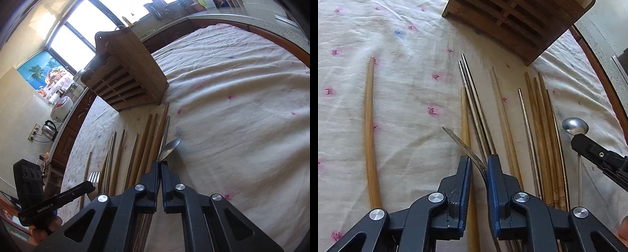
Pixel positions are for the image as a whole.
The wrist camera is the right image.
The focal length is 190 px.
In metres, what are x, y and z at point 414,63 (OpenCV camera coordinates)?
(-0.051, -0.054, 0.158)

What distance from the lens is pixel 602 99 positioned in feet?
1.214

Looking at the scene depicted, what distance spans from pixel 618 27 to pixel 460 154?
92.8 centimetres

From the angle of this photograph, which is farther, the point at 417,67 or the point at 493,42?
the point at 493,42

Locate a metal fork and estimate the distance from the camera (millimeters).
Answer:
(463, 144), 147 millimeters

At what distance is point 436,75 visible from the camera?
165 millimetres

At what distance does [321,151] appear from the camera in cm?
9.3

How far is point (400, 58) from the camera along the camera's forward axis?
15.2 cm

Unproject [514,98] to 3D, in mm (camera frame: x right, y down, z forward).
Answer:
(45, -29, 205)

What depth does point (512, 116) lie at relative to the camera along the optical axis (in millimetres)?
190

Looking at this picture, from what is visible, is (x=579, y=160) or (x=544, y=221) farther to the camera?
(x=579, y=160)

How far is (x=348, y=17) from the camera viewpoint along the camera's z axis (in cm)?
13.9

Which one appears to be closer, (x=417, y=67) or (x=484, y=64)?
(x=417, y=67)

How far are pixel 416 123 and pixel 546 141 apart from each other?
0.134 meters

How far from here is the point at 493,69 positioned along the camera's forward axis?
0.204m

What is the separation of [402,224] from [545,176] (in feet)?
0.470

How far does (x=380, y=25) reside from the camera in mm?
156

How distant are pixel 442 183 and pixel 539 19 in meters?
0.206
